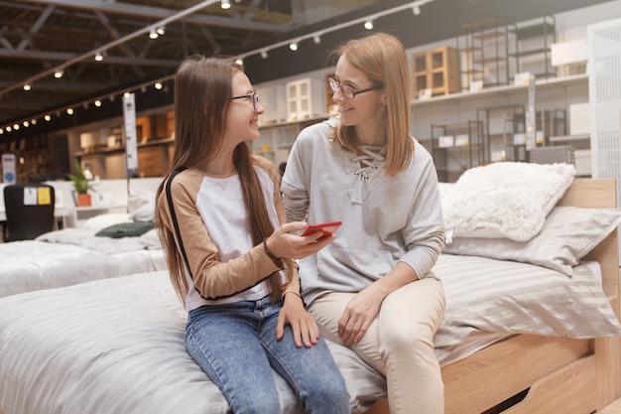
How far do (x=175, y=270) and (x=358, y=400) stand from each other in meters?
0.58

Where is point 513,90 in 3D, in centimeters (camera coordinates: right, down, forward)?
(204, -116, 583)

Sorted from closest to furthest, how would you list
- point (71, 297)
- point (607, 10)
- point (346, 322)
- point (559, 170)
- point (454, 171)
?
point (346, 322)
point (71, 297)
point (559, 170)
point (607, 10)
point (454, 171)

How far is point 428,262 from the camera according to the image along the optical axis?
5.32ft

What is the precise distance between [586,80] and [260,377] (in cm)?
507

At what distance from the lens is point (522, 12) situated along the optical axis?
5926 mm

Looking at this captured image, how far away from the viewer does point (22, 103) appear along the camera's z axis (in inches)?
596

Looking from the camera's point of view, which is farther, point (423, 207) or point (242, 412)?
point (423, 207)

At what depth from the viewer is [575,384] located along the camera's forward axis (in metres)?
2.08

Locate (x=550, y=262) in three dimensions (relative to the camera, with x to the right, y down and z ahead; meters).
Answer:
(0.89, 0.21, 2.16)

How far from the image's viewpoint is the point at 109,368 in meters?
1.37

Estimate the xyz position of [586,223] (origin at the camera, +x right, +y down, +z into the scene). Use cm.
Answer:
(109, 7, 229)

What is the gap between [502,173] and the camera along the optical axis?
8.32 feet

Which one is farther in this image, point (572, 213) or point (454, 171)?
point (454, 171)

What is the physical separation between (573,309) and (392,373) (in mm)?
1029

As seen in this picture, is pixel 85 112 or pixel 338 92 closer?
pixel 338 92

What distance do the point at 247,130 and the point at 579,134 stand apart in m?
4.18

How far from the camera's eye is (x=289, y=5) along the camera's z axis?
352 inches

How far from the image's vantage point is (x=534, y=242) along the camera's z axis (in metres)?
2.29

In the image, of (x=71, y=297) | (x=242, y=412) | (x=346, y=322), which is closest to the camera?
(x=242, y=412)

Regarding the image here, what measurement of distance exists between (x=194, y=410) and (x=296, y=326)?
12.2 inches

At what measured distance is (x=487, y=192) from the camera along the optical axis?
2.47 metres

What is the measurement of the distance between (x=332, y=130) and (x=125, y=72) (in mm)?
12154
